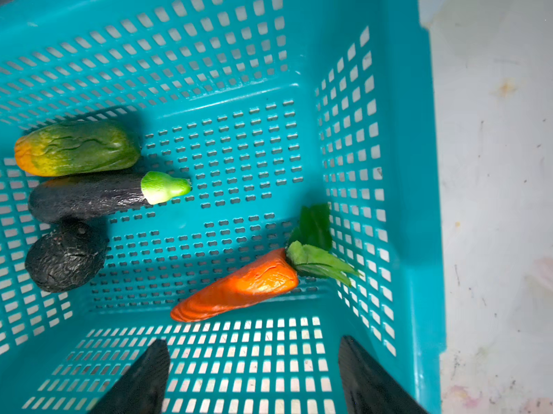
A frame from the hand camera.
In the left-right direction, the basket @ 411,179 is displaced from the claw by 74 mm to the right.
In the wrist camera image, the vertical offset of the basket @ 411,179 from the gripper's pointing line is 54 mm up.
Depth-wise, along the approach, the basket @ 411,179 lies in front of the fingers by 39 mm.
